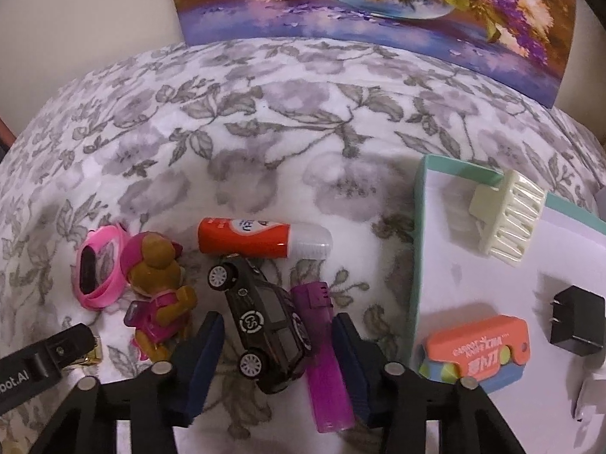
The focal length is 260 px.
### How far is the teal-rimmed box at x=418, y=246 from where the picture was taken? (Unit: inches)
Depth: 4.8 inches.

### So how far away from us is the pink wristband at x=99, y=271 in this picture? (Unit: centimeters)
17.4 centimeters or so.

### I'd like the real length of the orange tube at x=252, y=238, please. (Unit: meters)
Estimated 0.076 meters.

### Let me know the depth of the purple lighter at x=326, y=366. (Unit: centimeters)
Somewhere near 12.1 centimeters.

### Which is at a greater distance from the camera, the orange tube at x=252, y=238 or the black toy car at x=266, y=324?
The orange tube is the more distant one.

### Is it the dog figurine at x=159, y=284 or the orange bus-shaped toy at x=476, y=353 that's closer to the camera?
Pretty sure it's the orange bus-shaped toy.

